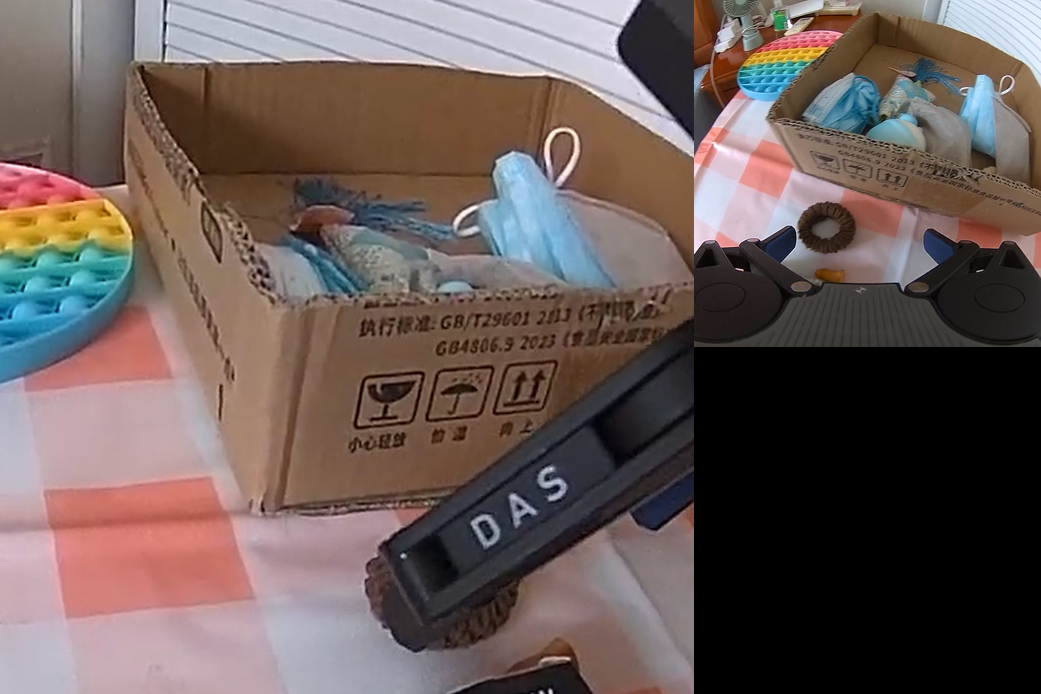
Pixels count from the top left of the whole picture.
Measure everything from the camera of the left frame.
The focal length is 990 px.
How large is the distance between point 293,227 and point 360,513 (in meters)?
0.159

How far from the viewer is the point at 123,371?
14.38 inches

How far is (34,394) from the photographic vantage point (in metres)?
0.345

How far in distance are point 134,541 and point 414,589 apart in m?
0.120

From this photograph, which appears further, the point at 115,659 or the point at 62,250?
the point at 62,250

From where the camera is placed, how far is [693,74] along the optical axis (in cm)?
16.1

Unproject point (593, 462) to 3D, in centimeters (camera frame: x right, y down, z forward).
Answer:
(4.7, 2.0, 18.2)

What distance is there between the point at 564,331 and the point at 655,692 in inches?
4.40

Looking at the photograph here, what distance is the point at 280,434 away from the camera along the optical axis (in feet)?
0.944

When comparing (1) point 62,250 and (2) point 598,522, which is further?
(1) point 62,250

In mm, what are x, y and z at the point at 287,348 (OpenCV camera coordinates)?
(-16, 0, 271)

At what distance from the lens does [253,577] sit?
286mm

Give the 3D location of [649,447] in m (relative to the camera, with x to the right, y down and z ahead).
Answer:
(0.057, 0.017, 0.178)

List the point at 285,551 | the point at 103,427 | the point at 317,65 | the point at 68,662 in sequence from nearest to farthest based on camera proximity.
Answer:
the point at 68,662 → the point at 285,551 → the point at 103,427 → the point at 317,65

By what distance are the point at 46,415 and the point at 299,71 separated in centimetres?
24.6

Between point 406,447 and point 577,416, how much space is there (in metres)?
0.128

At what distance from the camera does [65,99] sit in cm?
107.3

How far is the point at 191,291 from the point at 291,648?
5.68 inches

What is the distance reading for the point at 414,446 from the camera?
31.0 centimetres

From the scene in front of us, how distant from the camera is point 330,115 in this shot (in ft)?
1.687

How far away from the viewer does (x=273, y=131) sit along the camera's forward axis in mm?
507

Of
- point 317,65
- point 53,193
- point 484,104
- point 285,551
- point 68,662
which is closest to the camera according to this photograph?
point 68,662
